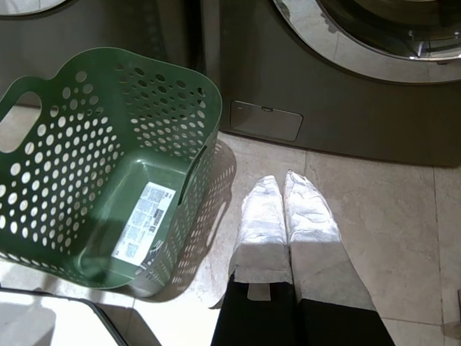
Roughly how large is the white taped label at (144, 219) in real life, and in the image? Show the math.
True size ≈ 19.0 cm
Edge pixels: (126, 261), (160, 186)
Size in the image = √((160 − 126)² + (261 − 186)²) = 82 px
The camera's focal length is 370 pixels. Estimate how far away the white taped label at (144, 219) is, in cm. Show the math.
Distance from the camera = focal length × true size ÷ size in the image = 370 × 19.0 ÷ 82 = 85.7 cm
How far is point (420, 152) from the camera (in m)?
0.868
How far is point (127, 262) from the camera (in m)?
0.800
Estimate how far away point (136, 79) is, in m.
0.688
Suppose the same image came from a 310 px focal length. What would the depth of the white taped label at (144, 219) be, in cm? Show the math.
Distance from the camera = focal length × true size ÷ size in the image = 310 × 19.0 ÷ 82 = 71.8 cm
